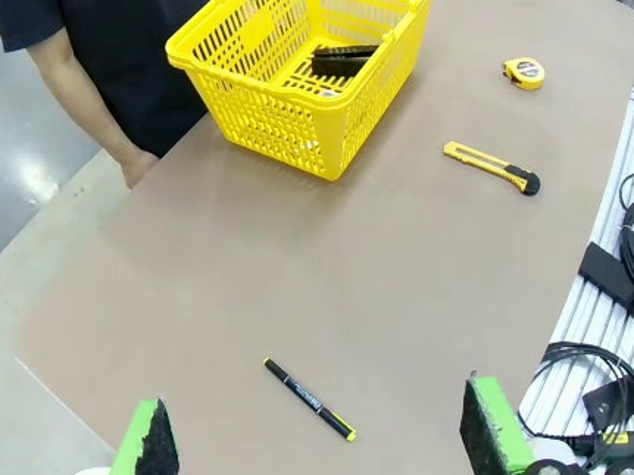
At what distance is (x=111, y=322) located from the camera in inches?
25.10

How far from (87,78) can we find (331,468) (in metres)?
0.71

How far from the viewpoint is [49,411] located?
1.44m

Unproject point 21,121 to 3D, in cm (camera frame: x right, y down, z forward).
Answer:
(-139.4, -55.6, 221.2)

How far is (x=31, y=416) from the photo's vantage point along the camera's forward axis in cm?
142.7

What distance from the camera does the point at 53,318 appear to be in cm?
64.5

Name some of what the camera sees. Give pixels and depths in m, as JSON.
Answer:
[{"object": "basket", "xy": [287, 122], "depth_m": 0.632}, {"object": "long black stapler", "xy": [342, 61], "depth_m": 0.818}]

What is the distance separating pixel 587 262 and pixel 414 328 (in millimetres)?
371

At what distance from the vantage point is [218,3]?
670 mm

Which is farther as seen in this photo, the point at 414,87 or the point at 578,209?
the point at 414,87

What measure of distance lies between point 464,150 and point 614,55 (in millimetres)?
425

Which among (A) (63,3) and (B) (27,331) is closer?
(B) (27,331)

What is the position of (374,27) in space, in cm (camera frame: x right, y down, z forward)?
(9.7, -34.3, 82.1)

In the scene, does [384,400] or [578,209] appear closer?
[384,400]

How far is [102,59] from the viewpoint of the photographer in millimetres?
792

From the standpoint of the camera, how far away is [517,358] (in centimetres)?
57.8

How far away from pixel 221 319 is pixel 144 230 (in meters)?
0.18

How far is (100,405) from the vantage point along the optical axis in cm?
57.9
